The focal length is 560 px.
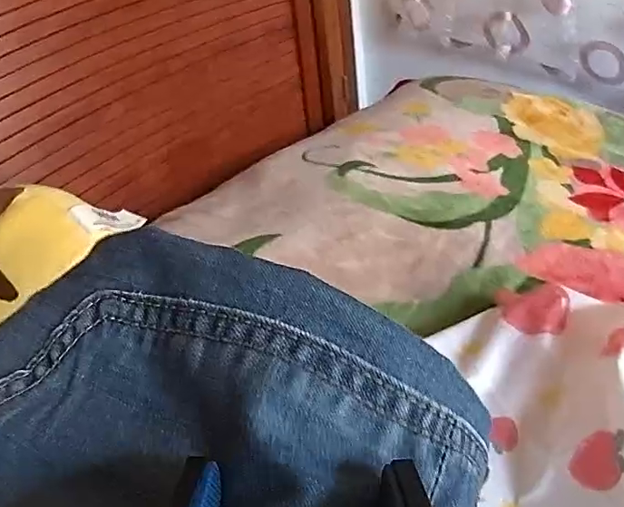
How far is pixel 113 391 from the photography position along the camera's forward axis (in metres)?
0.115

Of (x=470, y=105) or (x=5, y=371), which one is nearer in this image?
(x=5, y=371)

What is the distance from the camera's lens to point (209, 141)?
81.4cm

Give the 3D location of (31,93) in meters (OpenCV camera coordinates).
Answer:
(-0.313, -0.191, 0.566)

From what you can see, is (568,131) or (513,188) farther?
(568,131)

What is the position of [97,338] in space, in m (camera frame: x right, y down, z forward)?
(-0.049, 0.018, 0.121)

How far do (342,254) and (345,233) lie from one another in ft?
0.128

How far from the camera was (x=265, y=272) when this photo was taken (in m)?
0.134

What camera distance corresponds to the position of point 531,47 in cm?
150.8

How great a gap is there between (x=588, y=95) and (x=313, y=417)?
1663 millimetres

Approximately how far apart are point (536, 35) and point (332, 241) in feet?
4.104

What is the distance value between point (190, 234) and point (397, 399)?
0.557 m

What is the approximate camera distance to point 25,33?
1.759 feet

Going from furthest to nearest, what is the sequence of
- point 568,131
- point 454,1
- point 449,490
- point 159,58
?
point 454,1 > point 568,131 > point 159,58 > point 449,490

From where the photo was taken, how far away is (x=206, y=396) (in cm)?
11.4

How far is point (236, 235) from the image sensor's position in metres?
0.625

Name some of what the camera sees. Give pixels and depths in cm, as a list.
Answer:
- jeans (142,423): 11.3 cm
- floral blanket (623,224): 67.4 cm

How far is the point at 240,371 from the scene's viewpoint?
115 millimetres
